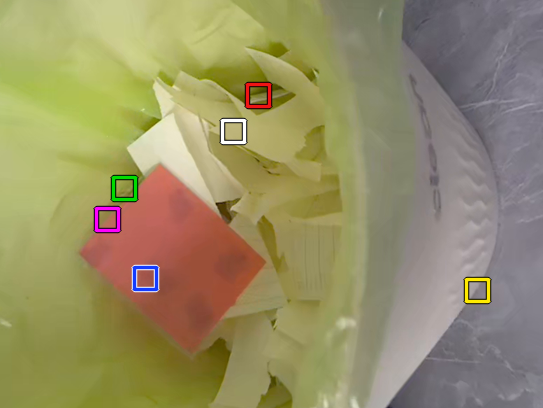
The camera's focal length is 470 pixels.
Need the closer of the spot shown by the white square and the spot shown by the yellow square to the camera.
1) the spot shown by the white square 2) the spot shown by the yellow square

1)

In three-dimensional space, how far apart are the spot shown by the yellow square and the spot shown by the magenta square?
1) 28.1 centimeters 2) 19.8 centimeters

1)

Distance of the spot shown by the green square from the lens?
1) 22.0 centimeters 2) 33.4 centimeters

2)

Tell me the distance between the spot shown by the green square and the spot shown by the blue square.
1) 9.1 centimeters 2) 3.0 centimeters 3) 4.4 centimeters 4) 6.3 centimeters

4)

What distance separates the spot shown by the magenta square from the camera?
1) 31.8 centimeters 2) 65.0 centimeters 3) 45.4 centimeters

1)

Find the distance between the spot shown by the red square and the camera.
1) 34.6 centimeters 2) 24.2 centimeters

1)

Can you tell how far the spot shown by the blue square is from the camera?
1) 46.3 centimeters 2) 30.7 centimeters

2)

